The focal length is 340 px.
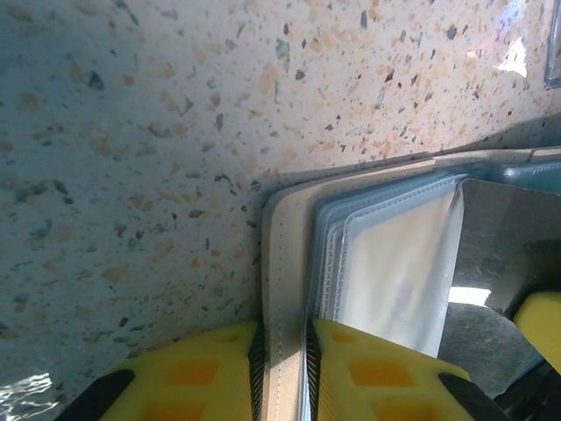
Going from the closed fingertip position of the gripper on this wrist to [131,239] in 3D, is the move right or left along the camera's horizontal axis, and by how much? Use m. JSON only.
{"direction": "left", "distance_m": 0.029}

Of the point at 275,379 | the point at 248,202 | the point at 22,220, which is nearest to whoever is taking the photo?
the point at 22,220

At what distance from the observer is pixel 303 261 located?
0.283 feet

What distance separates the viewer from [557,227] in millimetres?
108

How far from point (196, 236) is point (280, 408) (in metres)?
0.067

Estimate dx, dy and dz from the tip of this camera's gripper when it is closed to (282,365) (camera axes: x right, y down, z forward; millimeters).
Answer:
(-1, 9, 2)

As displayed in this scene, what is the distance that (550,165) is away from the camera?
0.117 metres

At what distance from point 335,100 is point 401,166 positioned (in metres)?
0.031

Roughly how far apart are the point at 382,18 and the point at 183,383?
0.084m

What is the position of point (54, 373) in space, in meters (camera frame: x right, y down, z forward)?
(-0.044, 0.032, 0.065)

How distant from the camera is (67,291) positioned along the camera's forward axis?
0.199 ft

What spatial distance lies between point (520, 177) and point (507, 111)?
23mm

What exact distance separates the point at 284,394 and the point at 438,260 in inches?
2.53

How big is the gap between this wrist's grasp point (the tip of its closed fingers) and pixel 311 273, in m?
0.020

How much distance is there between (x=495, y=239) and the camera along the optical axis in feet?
0.370

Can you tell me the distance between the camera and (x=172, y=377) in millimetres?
64

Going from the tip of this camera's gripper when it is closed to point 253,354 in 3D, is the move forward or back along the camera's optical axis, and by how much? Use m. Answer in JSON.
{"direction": "back", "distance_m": 0.019}

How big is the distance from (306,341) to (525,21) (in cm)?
11.4

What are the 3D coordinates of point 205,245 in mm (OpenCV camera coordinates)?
(-16, 7, 72)

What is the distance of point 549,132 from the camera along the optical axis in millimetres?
139

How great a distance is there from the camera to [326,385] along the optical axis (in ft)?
0.209

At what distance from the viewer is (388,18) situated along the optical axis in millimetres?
74

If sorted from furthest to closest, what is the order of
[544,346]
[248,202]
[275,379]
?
1. [544,346]
2. [275,379]
3. [248,202]

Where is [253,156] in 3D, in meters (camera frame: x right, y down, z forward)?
(-0.005, -0.011, 0.070)

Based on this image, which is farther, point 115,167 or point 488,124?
point 488,124

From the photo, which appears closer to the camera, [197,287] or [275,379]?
[197,287]
